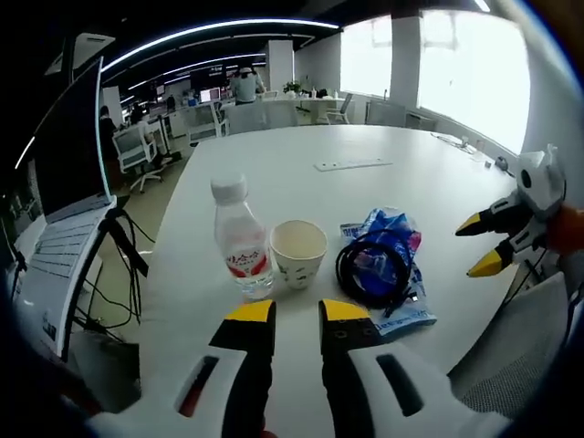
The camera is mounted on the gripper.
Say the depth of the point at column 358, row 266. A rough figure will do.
270 mm
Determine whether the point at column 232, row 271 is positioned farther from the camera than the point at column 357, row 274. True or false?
false
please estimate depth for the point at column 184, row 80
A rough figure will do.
3685 mm
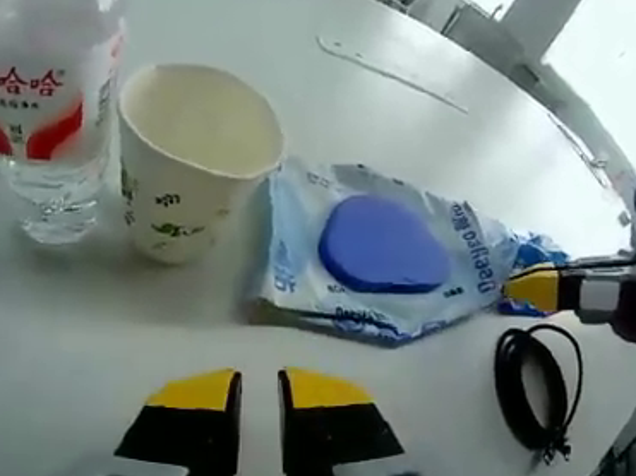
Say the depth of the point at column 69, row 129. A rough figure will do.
98 mm
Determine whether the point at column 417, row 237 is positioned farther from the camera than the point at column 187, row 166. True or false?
true
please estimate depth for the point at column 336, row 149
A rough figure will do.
306 mm
